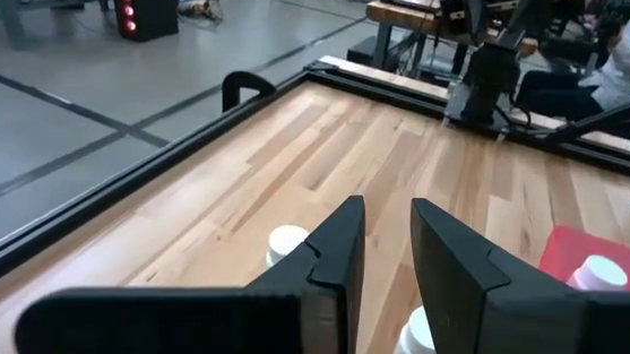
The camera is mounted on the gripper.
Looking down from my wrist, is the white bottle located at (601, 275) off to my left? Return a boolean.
False
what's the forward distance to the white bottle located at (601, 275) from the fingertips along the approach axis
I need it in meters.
0.180 meters
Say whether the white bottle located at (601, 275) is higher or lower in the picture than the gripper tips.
Lower
